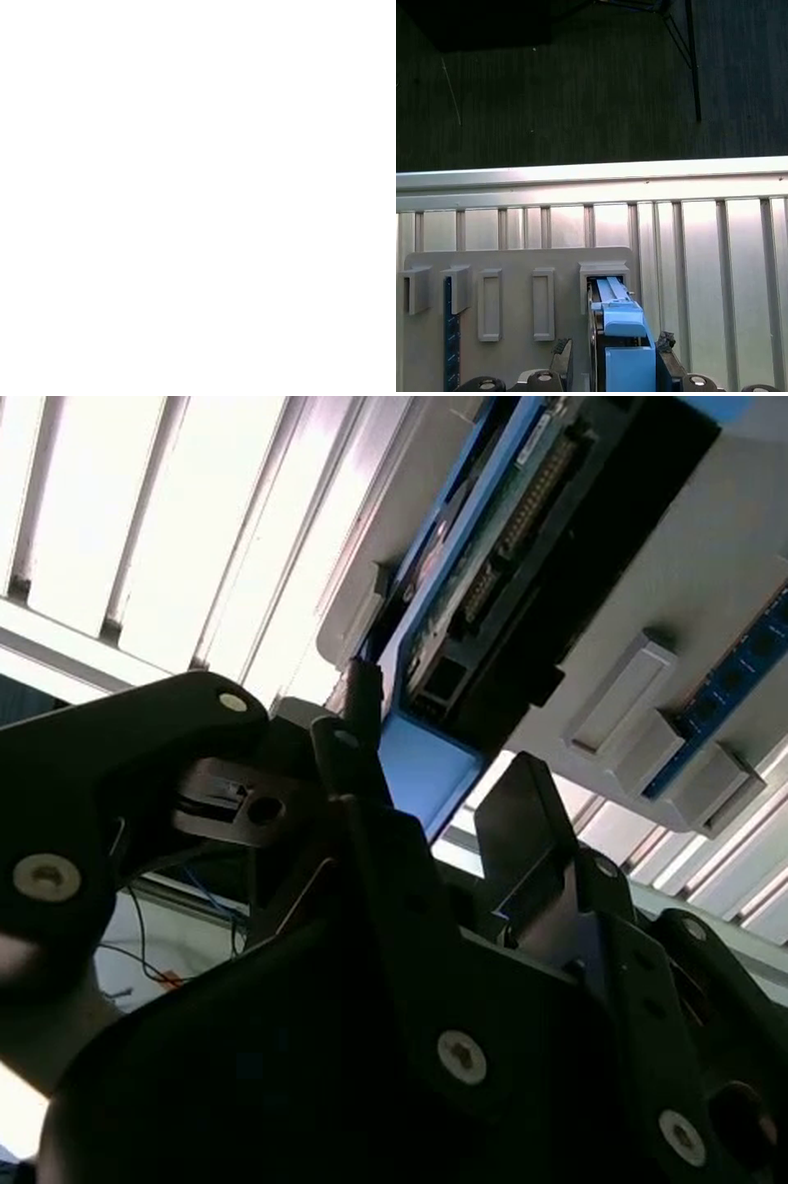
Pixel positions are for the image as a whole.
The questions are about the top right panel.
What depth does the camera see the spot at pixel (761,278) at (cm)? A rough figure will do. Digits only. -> 29
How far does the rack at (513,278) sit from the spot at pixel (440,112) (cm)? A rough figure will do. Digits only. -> 103
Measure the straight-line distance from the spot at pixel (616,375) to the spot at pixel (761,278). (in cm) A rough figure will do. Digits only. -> 21
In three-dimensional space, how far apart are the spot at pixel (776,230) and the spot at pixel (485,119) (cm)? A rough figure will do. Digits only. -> 102
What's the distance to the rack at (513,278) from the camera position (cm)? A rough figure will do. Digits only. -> 28
